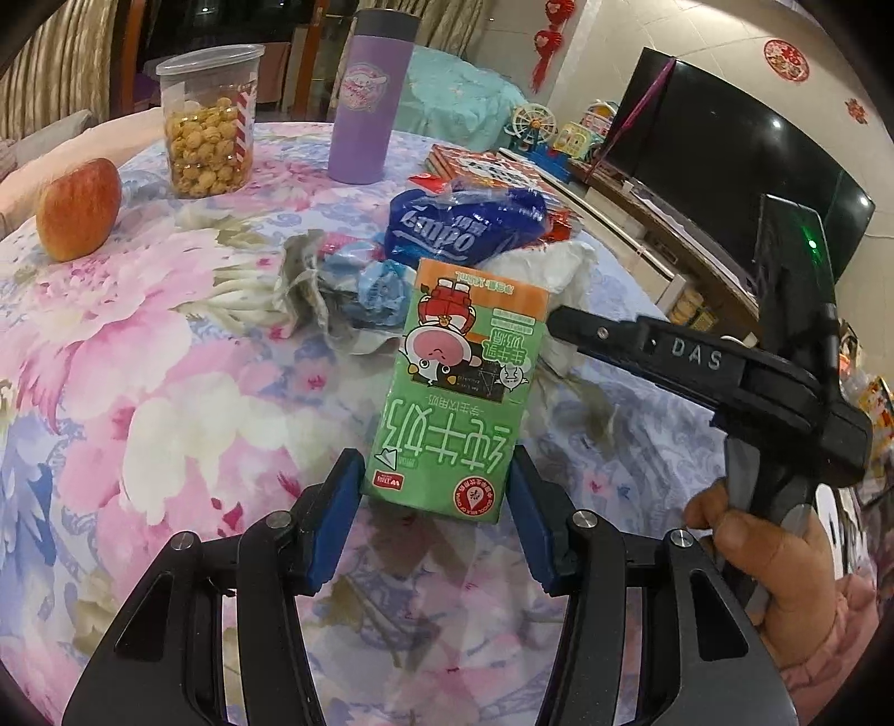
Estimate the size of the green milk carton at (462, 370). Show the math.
Real size ≈ 8.2 cm
Endpoints: (426, 511), (488, 273)
Size in pixels = √((488 - 426)² + (511 - 273)²) = 246 px
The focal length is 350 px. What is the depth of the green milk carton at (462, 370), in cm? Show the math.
Distance from the camera = focal length · real size / size in pixels = 350 · 8.2 / 246 = 11.7 cm
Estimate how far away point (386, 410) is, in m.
0.112
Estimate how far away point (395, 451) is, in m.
0.108
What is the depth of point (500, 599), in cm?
11.1
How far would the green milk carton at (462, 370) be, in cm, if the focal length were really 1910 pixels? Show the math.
Distance from the camera = focal length · real size / size in pixels = 1910 · 8.2 / 246 = 63.7 cm
